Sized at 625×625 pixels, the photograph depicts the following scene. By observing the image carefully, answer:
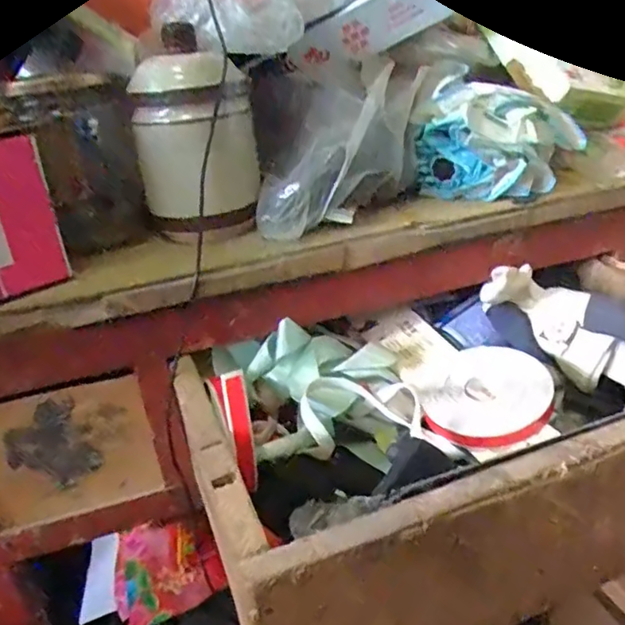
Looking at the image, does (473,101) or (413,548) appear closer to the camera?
(413,548)

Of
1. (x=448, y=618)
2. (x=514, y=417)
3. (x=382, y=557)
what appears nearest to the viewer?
(x=382, y=557)

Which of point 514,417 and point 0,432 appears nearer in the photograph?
point 514,417

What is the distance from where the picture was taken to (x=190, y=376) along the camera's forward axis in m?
0.446

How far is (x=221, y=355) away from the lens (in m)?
0.463

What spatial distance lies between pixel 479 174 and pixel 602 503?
0.277 metres

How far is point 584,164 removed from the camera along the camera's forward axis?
55.7 cm

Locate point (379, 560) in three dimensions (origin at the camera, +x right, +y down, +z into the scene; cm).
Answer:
(3.3, 12.3, 29.5)

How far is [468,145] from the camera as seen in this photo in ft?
1.595

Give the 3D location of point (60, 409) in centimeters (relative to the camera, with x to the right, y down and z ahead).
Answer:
(-18.5, 7.2, 43.6)

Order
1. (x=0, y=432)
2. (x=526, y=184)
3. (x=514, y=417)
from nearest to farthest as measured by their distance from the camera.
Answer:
1. (x=514, y=417)
2. (x=0, y=432)
3. (x=526, y=184)

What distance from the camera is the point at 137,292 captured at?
0.412 metres

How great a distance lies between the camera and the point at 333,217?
0.463 m

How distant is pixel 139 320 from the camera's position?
16.56 inches

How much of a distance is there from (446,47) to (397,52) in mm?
54

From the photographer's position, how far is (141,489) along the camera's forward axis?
0.486m

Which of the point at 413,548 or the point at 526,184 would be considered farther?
the point at 526,184

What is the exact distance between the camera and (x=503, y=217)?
488 millimetres

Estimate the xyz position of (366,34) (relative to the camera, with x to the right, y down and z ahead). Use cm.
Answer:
(5.0, -25.7, 54.9)

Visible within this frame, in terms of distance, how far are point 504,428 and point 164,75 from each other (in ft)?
1.149

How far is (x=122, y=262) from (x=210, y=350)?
106 millimetres

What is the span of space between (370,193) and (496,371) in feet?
0.559

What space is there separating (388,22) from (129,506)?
1.592ft
